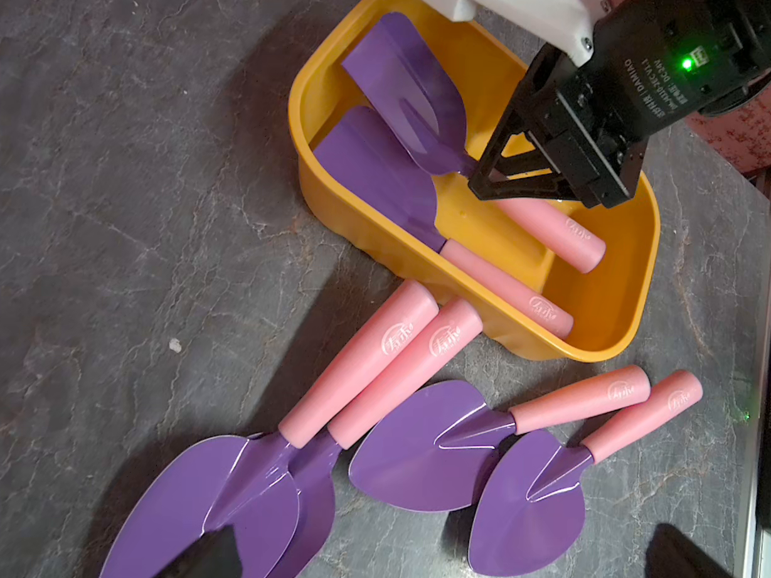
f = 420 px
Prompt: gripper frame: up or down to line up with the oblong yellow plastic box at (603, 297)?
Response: It's down.

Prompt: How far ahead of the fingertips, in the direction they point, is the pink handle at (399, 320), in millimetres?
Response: Looks like 136 mm.

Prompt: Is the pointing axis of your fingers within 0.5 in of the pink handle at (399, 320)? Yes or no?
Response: No.

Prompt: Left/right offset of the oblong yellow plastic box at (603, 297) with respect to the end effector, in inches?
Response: Probably 4.7 in right.

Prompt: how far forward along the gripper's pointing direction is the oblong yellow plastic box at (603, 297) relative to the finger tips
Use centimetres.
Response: Close to 21.4 cm.

